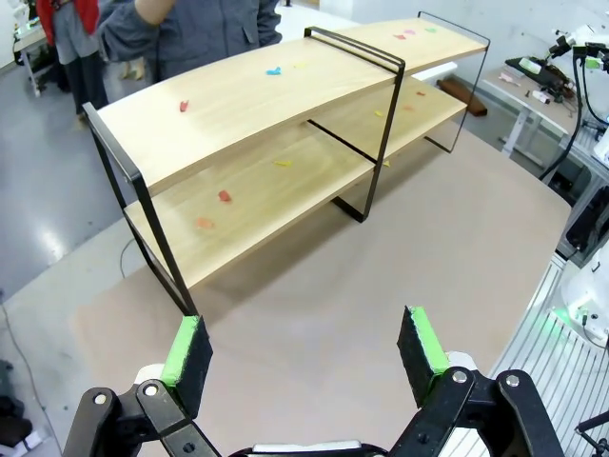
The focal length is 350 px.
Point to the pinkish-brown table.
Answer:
[400, 248]

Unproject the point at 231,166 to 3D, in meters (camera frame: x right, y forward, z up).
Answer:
(-0.128, 0.589, 0.118)

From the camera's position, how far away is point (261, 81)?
0.43 metres

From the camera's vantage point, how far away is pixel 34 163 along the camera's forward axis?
82.89 inches

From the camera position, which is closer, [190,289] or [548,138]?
[190,289]

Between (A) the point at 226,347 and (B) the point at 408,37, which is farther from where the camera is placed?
(B) the point at 408,37

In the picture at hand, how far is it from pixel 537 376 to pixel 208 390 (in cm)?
73.1

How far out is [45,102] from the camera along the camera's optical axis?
271.9 cm

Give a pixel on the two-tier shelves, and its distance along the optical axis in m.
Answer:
(258, 95), 0.401 m

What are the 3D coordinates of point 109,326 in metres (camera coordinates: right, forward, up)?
(-0.354, 0.544, -0.168)

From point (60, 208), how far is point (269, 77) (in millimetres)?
2089

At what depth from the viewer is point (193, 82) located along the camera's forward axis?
0.42 m

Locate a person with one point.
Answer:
[205, 29]

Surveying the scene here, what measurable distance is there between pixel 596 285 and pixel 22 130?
400.3 centimetres

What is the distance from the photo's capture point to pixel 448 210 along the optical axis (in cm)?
77.7

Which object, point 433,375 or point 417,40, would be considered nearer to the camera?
point 433,375

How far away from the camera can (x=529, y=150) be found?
8.449ft

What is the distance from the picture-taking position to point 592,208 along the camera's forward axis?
185.1cm

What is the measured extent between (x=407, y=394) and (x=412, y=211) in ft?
1.36

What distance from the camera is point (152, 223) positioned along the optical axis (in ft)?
1.03
